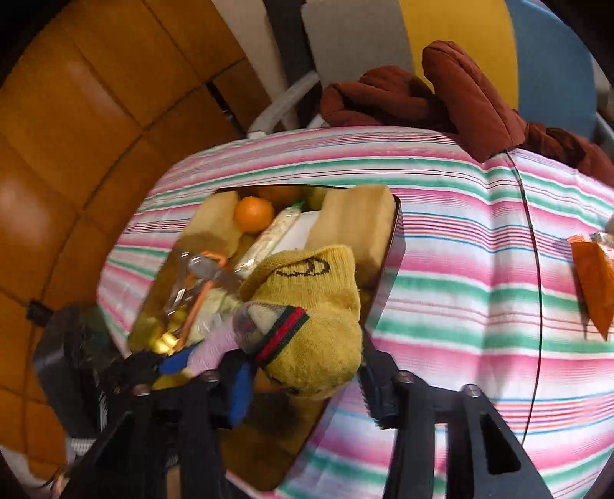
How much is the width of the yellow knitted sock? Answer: ~5.2 centimetres.
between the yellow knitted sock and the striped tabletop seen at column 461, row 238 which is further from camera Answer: The striped tabletop.
